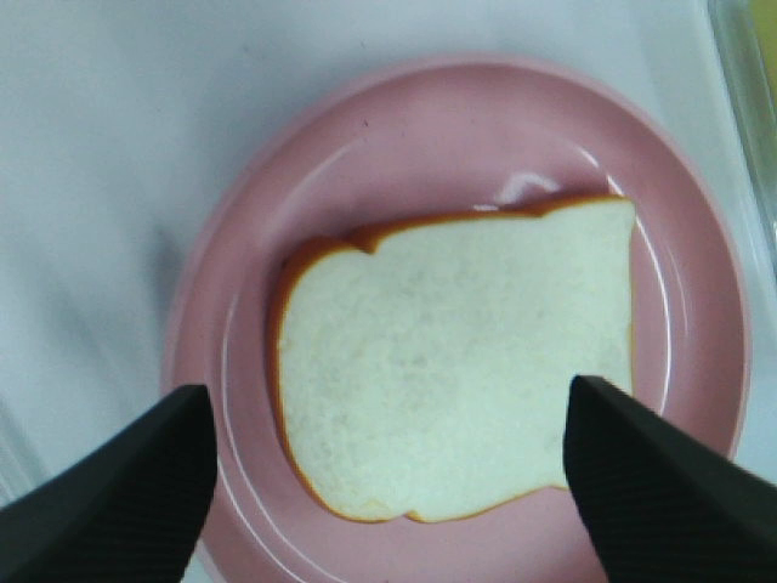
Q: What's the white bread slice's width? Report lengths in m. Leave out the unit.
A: 0.125
